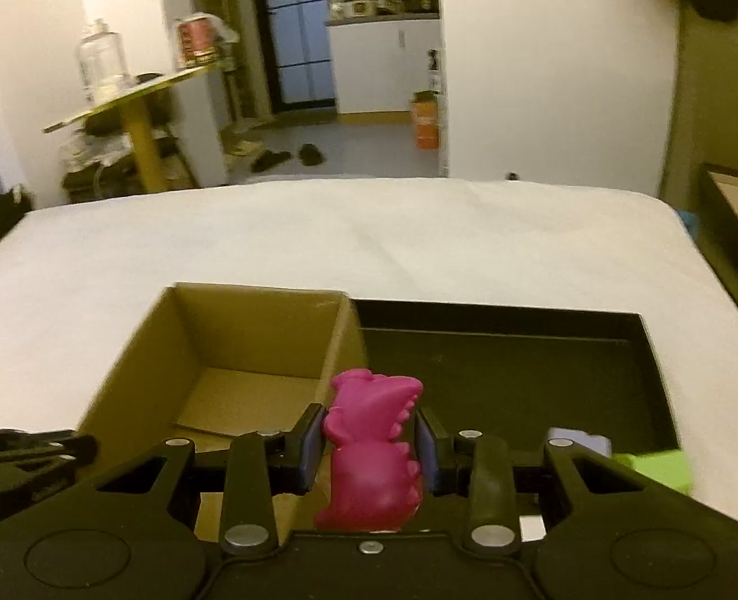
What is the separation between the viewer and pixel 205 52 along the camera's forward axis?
0.933m

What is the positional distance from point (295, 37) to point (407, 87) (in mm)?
1121

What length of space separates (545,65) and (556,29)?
151mm

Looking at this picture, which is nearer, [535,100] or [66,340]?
[66,340]

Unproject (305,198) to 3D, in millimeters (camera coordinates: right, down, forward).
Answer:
(-105, -169, 674)

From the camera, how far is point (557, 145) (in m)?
1.416

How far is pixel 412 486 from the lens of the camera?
111mm

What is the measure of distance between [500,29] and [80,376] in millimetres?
1533

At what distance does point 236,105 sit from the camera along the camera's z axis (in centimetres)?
294.2

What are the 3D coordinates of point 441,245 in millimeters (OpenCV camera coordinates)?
(91, -69, 517)

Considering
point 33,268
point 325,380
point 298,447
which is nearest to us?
point 298,447

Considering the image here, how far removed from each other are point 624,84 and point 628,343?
138.5 centimetres

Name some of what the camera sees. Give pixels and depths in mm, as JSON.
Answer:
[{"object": "black tray", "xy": [640, 336], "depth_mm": 320}, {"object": "open cardboard box", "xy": [242, 369], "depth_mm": 358}, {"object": "white bed", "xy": [302, 236], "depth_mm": 570}, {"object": "magenta dinosaur toy", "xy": [372, 449], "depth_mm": 116}]

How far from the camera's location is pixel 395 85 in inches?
97.14

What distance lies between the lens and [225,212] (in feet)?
2.189

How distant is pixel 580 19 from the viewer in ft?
3.563

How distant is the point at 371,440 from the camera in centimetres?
11.9

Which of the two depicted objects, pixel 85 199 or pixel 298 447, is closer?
pixel 298 447
